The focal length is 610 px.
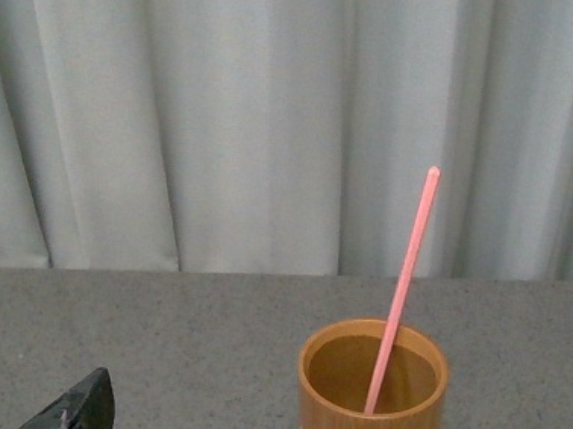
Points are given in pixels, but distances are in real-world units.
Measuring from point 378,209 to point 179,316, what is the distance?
9.28 inches

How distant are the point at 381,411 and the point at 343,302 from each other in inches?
9.06

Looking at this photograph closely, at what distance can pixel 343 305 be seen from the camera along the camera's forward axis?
595 millimetres

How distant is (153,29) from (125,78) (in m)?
0.055

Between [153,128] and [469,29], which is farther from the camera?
[153,128]

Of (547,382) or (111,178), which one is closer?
(547,382)

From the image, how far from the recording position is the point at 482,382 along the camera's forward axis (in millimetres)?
494

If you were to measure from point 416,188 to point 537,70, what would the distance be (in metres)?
0.157

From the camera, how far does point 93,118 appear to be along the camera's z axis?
563 mm

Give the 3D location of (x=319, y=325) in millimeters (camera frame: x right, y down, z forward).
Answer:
(31, 105, 566)

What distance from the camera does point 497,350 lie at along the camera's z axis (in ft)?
1.738

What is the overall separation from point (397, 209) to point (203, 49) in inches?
9.91

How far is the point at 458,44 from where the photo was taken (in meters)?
0.532

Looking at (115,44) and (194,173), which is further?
(194,173)

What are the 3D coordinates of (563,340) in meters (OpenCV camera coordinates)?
(0.255, 0.116, 0.541)

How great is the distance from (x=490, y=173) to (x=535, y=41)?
0.139 meters

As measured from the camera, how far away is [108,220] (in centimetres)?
62.2

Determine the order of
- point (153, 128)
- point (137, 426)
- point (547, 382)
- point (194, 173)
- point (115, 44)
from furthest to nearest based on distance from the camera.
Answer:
point (194, 173) > point (153, 128) > point (115, 44) > point (547, 382) > point (137, 426)

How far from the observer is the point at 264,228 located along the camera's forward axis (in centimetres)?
62.3

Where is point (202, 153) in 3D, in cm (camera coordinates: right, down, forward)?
(-8.4, -6.0, 61.3)

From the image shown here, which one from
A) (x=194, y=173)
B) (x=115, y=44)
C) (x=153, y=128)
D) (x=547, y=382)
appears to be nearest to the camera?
(x=547, y=382)

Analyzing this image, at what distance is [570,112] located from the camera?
55.9 cm

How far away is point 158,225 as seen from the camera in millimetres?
628
